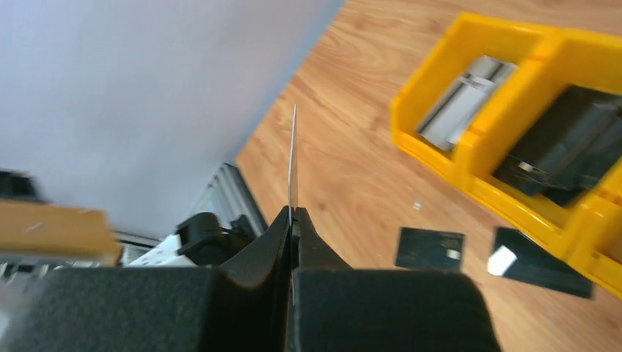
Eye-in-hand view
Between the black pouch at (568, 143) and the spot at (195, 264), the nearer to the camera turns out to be the black pouch at (568, 143).
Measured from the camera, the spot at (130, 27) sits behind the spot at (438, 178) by 18.7 cm.
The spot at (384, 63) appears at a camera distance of 56.1 cm.
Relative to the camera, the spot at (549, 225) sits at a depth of 27.9 cm.
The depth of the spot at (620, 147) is 28.7 cm.
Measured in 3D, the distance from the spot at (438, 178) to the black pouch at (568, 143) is 14.2 cm.
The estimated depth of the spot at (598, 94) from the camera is 31.0 cm.
